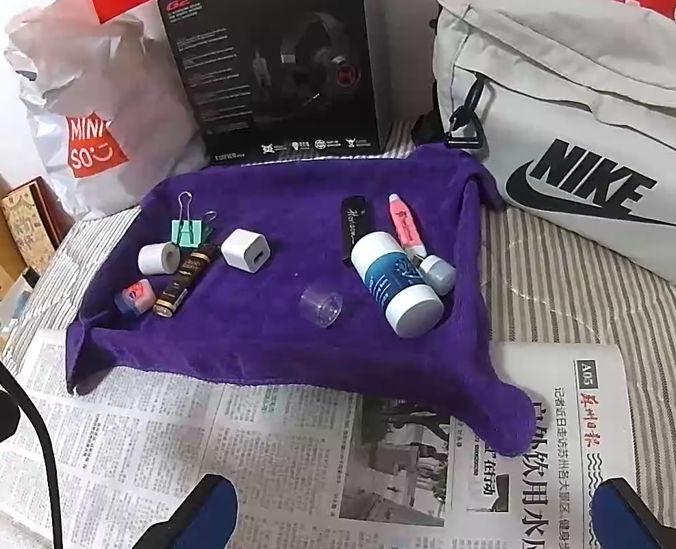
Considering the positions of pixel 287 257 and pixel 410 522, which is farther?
pixel 287 257

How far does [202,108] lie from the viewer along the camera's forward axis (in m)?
0.45

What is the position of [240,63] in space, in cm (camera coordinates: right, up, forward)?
(-10.9, 22.4, 39.8)

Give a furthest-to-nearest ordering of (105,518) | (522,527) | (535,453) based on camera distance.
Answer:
(105,518), (535,453), (522,527)

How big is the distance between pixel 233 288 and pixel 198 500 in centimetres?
26.9

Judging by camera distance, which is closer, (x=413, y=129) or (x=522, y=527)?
(x=522, y=527)

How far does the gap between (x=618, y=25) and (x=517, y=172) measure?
6.18 inches

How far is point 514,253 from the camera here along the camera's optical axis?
320mm

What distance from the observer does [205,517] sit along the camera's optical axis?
0.08 meters

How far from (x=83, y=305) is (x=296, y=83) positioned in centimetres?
29.2

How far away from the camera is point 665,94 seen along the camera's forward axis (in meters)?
0.22

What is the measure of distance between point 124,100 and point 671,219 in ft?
1.66

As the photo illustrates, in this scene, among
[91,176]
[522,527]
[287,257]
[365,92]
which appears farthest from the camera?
[91,176]

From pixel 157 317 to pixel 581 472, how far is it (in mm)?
342

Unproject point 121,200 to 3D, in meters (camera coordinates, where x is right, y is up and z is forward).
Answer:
(-0.277, 0.105, 0.483)

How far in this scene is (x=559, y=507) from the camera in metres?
0.18

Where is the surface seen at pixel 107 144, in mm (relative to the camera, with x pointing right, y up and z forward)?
(-257, 152, 401)

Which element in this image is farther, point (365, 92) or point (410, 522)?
point (365, 92)

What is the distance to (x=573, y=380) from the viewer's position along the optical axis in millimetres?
227

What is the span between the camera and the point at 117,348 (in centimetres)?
30.3

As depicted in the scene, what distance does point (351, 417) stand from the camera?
252 millimetres

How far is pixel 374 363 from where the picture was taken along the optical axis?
0.768 feet

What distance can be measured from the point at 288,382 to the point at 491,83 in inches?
10.64
